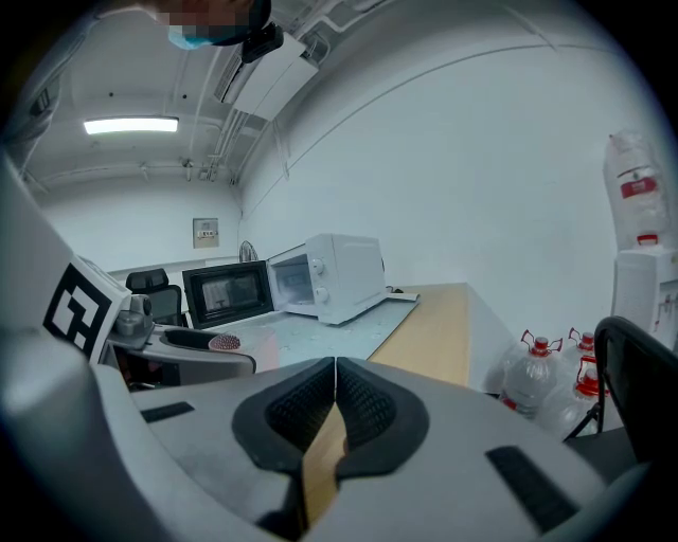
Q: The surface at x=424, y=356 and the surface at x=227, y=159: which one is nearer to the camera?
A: surface at x=424, y=356
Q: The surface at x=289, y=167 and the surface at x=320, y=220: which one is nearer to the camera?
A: surface at x=320, y=220
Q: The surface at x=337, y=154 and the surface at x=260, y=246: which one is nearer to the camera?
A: surface at x=337, y=154
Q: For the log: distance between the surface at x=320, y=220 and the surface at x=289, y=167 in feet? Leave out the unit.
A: 2.8
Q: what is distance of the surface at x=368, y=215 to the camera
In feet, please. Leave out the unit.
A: 3.4
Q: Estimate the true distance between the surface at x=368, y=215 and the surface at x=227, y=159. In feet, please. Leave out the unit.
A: 8.7
